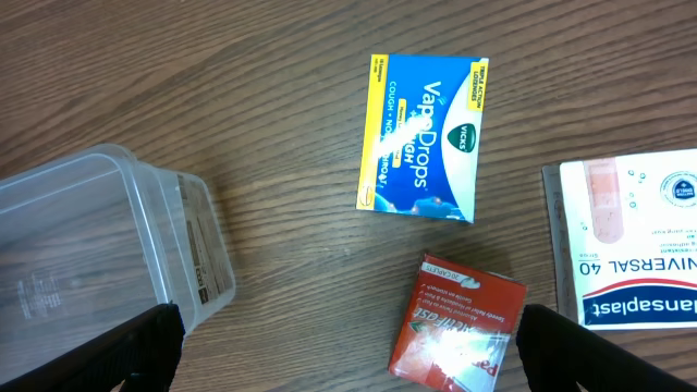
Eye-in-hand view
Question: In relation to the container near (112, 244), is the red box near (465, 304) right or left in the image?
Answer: right

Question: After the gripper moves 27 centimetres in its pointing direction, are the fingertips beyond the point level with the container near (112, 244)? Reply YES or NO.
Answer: YES

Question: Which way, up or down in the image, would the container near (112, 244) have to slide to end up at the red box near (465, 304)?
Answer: down

